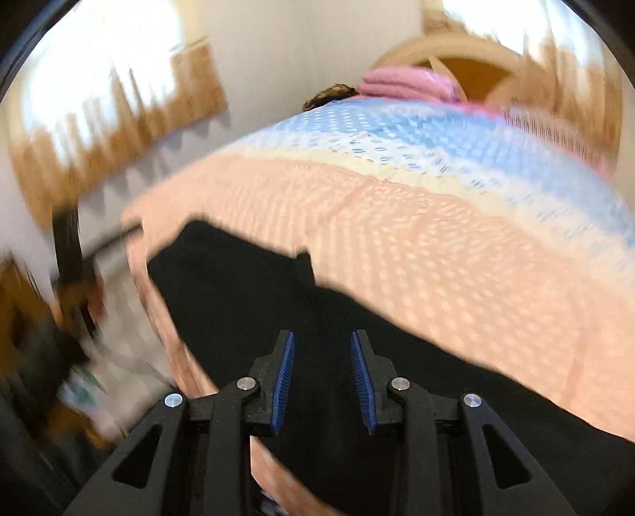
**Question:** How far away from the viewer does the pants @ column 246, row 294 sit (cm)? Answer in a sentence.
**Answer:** The pants @ column 246, row 294 has a depth from the camera of 25.1 centimetres.

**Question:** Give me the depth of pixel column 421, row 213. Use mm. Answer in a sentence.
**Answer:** The z-distance from the camera to pixel column 421, row 213 is 329 millimetres.

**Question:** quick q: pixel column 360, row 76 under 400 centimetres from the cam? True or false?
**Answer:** True.

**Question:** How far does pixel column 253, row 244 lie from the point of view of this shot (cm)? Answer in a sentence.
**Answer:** The range from the camera to pixel column 253, row 244 is 31.2 centimetres.

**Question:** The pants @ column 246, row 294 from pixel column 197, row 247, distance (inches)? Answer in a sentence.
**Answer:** The estimated distance from pixel column 197, row 247 to the pants @ column 246, row 294 is 5.0 inches.

